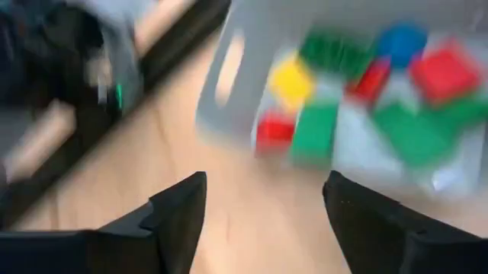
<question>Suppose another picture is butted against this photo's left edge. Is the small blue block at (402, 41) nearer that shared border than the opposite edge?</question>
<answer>no</answer>
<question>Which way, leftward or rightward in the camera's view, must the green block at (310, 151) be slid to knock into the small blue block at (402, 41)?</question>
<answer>rightward</answer>
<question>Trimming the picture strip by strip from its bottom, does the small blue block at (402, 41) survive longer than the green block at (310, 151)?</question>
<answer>yes</answer>
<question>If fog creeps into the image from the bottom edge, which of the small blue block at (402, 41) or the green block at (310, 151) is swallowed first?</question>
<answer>the green block</answer>
